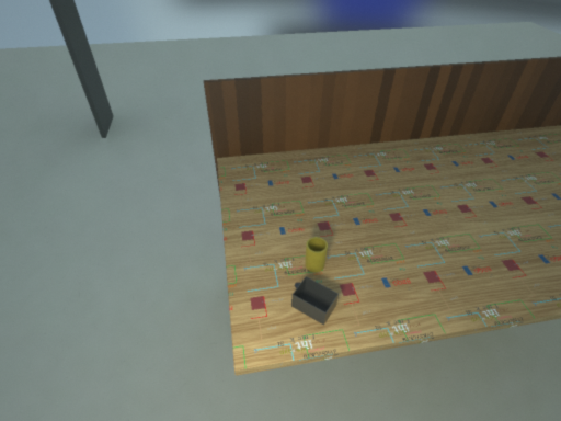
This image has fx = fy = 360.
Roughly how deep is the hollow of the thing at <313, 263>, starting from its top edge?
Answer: 77 mm
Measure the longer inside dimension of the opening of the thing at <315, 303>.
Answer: 89 mm
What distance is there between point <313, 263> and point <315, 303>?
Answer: 103 mm
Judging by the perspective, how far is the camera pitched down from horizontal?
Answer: 43 degrees
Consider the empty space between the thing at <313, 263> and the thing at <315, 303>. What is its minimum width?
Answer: 57 mm
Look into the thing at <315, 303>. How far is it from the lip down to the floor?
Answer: 50 mm
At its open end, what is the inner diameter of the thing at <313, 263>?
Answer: 47 mm
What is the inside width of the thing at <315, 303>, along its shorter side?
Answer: 61 mm
